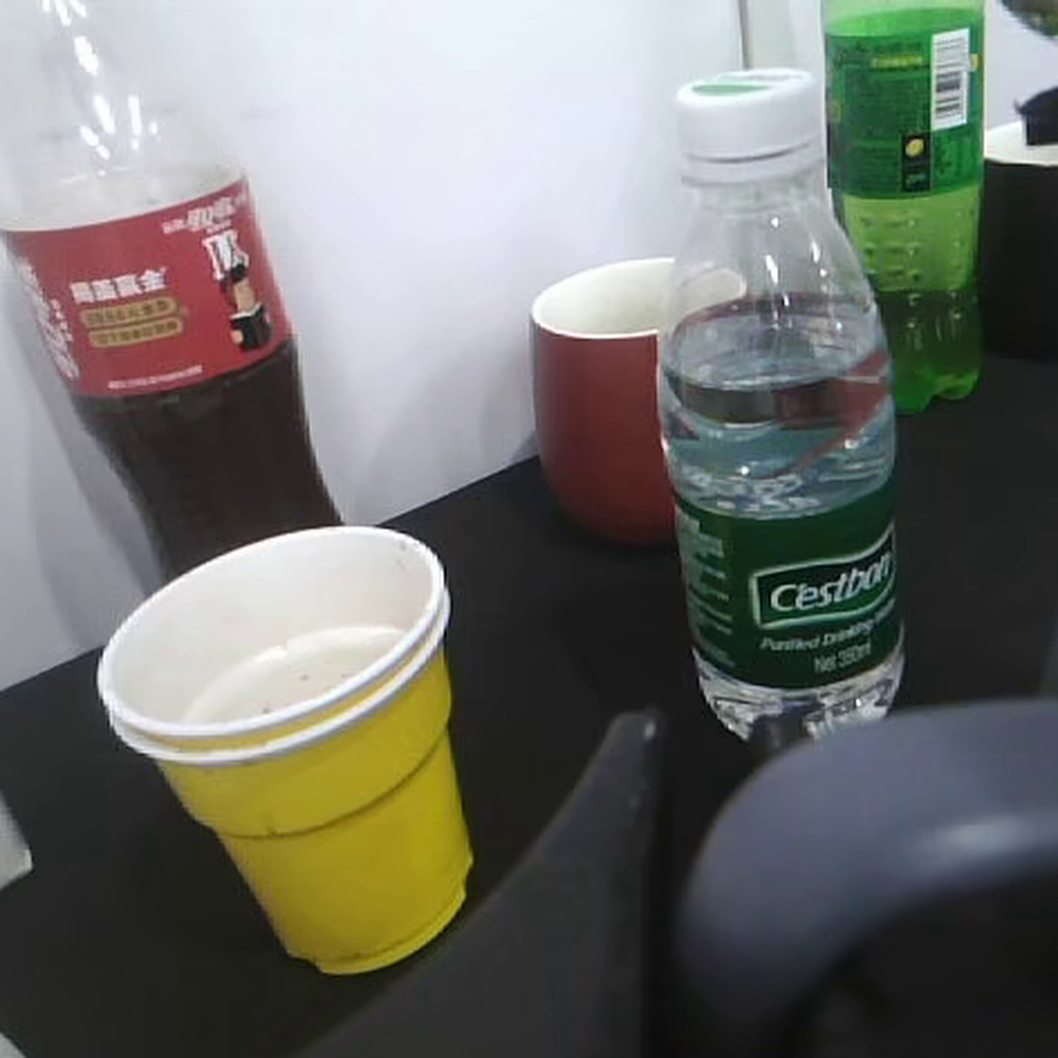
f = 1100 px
### Jaw opening for the yellow paper cup located at x=326, y=794? A rough figure will do.
6 cm

### Please tell me how long the yellow paper cup located at x=326, y=794 is. A rough figure will do.
9 cm

### Quick one: the cola bottle located at x=115, y=196 or the green bottle located at x=902, y=57, which is farther out from the camera?
the green bottle

### Distance between the cola bottle located at x=115, y=196 and the green bottle located at x=902, y=57 please
A rough figure will do.
26 cm

